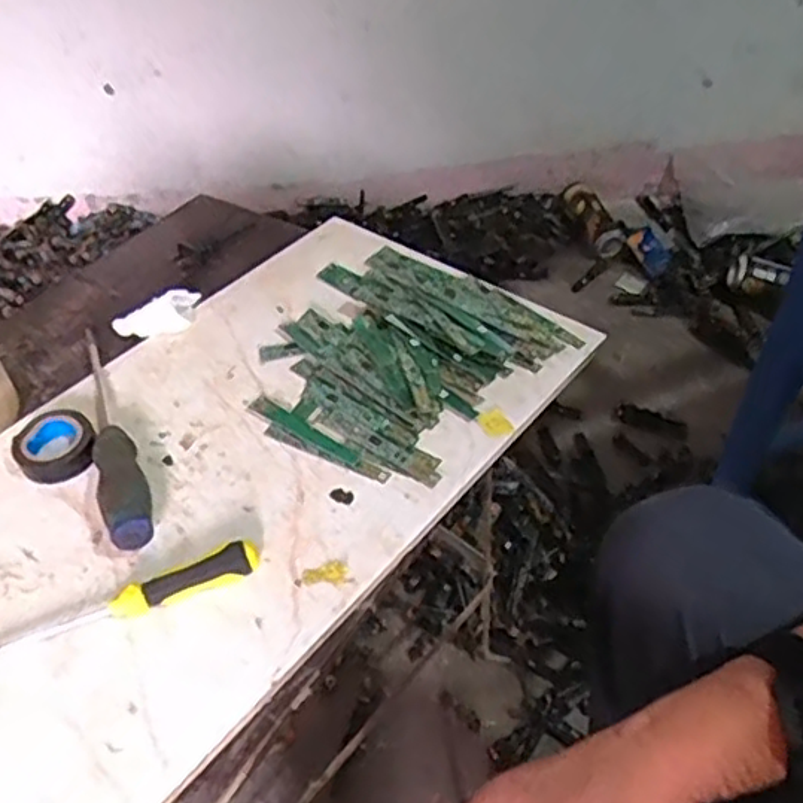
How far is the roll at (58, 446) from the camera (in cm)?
57.1
